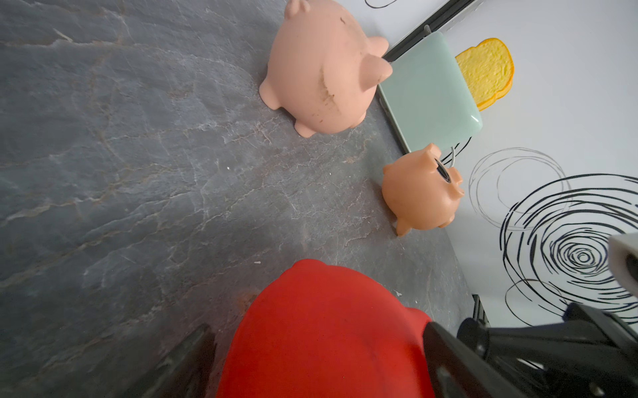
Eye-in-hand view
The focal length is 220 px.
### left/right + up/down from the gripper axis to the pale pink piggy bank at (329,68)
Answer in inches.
right 0.4 in; up 3.8 in

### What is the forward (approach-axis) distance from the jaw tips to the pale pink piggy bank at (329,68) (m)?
0.158 m

